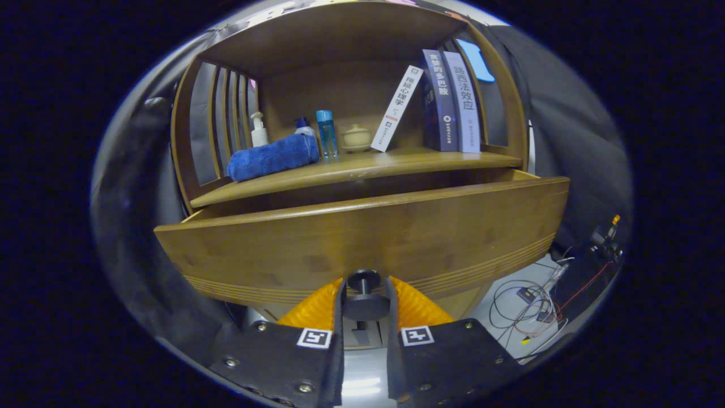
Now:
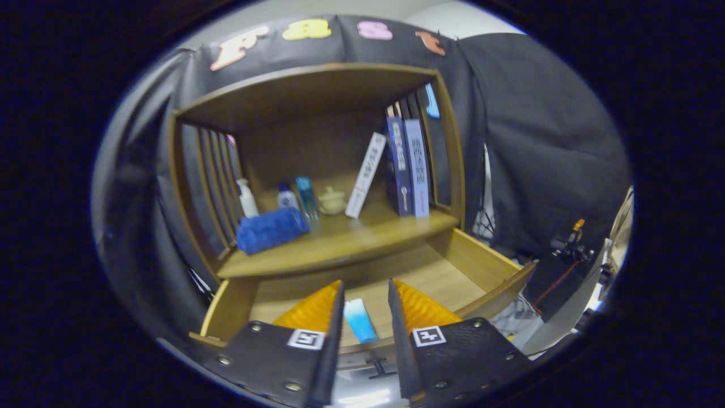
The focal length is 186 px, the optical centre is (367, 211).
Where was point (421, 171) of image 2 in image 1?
[468, 97]
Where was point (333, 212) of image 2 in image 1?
[356, 147]
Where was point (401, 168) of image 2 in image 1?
[442, 93]
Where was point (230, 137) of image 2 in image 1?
[252, 81]
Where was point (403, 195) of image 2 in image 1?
[446, 124]
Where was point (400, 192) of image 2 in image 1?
[442, 121]
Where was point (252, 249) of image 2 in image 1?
[243, 173]
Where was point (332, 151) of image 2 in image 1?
[362, 92]
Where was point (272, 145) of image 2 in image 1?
[296, 86]
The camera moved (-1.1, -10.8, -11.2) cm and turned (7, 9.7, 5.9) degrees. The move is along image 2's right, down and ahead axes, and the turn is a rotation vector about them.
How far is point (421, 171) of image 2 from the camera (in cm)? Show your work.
Match in image 1: (468, 97)
Lens distortion: too large to triangulate
Depth ≈ 39.0 cm
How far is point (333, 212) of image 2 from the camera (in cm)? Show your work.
Match in image 1: (356, 147)
Lens distortion: too large to triangulate
Depth ≈ 54.0 cm
